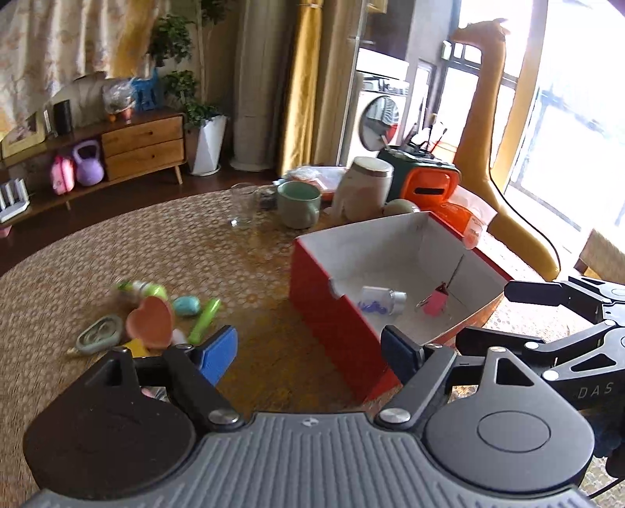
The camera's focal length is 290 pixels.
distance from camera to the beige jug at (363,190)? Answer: 57.5 centimetres
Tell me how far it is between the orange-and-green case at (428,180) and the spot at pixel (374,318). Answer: 38.7 centimetres
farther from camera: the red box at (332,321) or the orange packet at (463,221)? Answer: the orange packet
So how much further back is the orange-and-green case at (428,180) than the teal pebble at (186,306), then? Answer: 24.7 centimetres
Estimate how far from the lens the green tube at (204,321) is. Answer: 37.3 centimetres
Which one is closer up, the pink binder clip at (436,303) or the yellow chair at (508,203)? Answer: the pink binder clip
